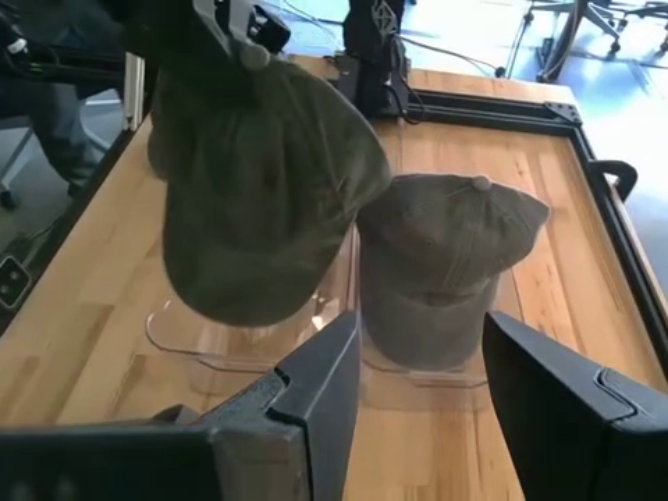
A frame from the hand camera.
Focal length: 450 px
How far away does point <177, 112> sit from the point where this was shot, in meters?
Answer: ~0.291 m
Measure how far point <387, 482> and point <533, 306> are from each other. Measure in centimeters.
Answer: ~27.9 cm
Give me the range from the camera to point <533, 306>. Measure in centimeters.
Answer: ~53.9 cm
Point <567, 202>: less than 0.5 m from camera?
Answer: No
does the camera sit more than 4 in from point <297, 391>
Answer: No
